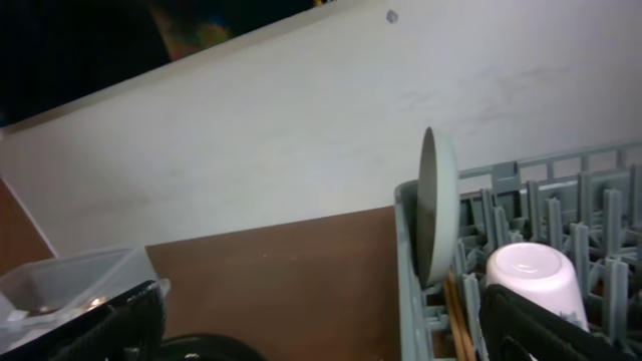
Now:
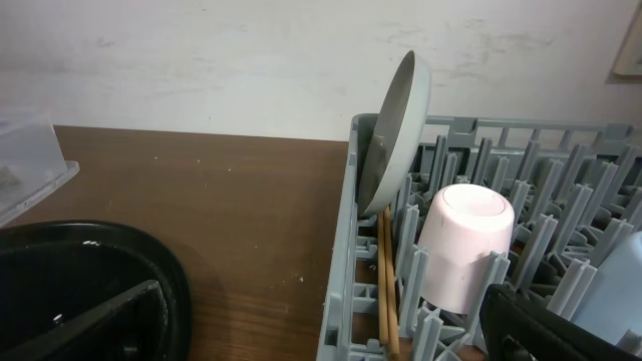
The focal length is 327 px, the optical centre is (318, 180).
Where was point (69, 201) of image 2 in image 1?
[166, 316]
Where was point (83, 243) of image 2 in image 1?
[185, 356]
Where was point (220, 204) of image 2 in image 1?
[292, 295]
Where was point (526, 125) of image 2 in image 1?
[571, 156]
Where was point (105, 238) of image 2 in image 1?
[202, 348]
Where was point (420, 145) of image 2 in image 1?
[467, 199]
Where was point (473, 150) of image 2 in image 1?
[523, 191]
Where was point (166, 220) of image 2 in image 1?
[248, 320]
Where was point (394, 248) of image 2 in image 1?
[465, 315]
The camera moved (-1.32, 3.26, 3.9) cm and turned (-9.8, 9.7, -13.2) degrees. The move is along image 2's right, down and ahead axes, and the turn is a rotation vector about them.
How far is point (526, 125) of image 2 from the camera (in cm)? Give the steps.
Match in image 1: (571, 156)
Lens distortion: small
Corrected for the turn = (571, 156) rotated by (9.8, -9.7, 13.2) degrees = (500, 152)
Parallax in y = 152 - 125 = 27 px
Pixels from centre = 152 - 180 = -28 px
Depth = (focal length * move down - pixels from centre * move ahead) / parallax = (327 * 3.26 - (-28) * 3.9) / 27 = (1066.02 - (-109.2)) / 27 = 1175.22 / 27 = 43.5 cm
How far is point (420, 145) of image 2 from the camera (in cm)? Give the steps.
Match in image 1: (467, 199)
Lens distortion: small
Corrected for the turn = (467, 199) rotated by (9.8, -9.7, 13.2) degrees = (403, 169)
Parallax in y = 169 - 145 = 24 px
Pixels from centre = 169 - 180 = -11 px
Depth = (focal length * move down - pixels from centre * move ahead) / parallax = (327 * 3.26 - (-11) * 3.9) / 24 = (1066.02 - (-42.9)) / 24 = 1108.92 / 24 = 46.2 cm
